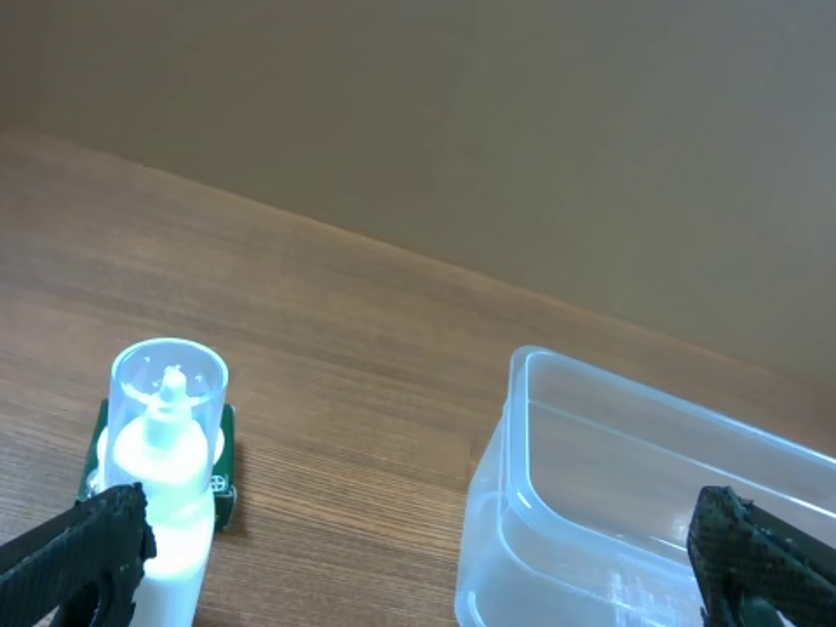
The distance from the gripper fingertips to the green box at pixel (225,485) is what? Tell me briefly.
approx 196 mm

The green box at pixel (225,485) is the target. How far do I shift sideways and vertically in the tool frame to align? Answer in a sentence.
The gripper should go 91 mm to the left and 114 mm down.

